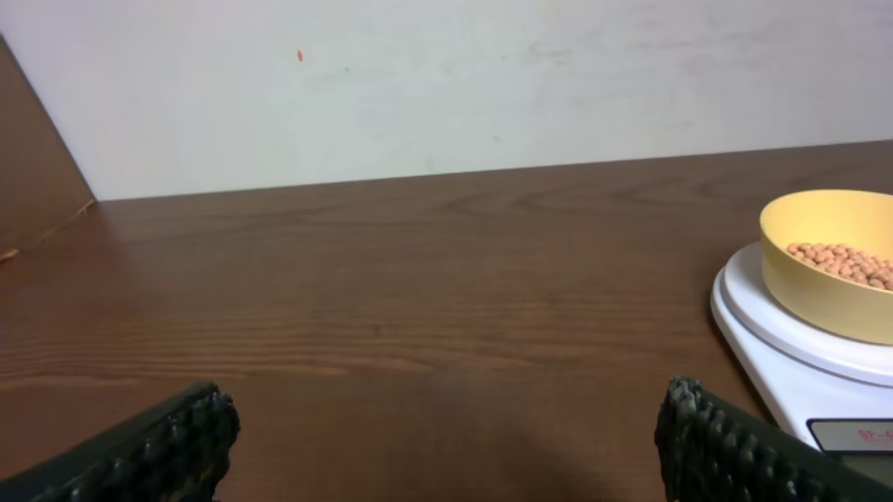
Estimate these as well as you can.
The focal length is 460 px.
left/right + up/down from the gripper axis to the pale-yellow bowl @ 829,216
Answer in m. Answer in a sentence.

The alignment correction needed for the pale-yellow bowl @ 829,216 in the end effector's frame is 0.267 meters to the right and 0.044 meters down.

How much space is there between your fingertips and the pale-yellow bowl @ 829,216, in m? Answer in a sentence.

Right now, the pale-yellow bowl @ 829,216 is 0.351 meters from the gripper tips.

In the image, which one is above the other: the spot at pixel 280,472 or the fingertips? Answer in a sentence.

In the image, the fingertips are above the spot at pixel 280,472.

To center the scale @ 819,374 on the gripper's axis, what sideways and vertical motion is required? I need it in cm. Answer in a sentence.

To line the gripper up with the scale @ 819,374 in its own frame, it should move 21.4 centimeters to the right and 10.5 centimeters down.

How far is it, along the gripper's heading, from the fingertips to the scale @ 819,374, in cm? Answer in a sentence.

Ignoring sideways offset, the scale @ 819,374 is ahead of the fingertips along the tool axis by 13.1 centimeters.

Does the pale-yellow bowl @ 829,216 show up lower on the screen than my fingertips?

No.

